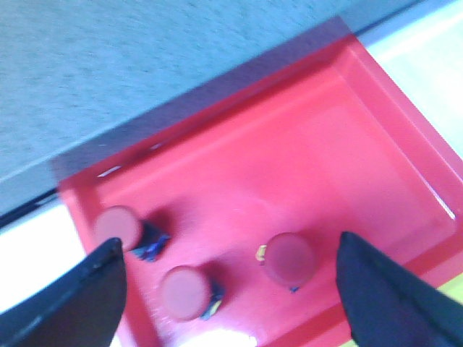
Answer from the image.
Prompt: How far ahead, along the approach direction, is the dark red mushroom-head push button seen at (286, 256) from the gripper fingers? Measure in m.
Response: About 0.115 meters

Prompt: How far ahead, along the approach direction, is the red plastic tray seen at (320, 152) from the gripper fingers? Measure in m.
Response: About 0.240 meters

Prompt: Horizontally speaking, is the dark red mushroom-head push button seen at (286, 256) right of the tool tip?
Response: Yes

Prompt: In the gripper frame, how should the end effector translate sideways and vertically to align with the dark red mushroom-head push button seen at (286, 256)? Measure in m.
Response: Right 0.037 meters, down 0.078 meters

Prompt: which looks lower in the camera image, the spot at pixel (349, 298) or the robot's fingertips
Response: The spot at pixel (349, 298)

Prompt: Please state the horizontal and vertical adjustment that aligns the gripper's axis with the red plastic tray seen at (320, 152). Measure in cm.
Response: Right 8.6 centimeters, down 4.2 centimeters

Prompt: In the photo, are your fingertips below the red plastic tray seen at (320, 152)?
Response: Yes

